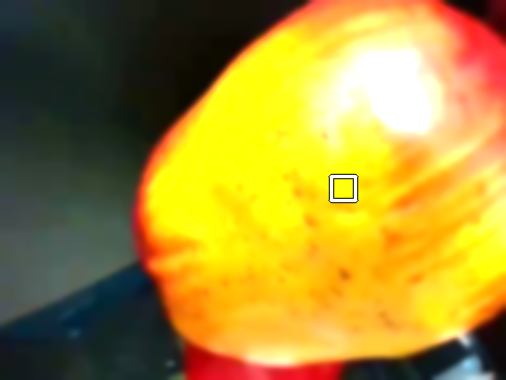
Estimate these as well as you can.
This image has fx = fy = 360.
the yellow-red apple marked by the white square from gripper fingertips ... 5.6 centimeters
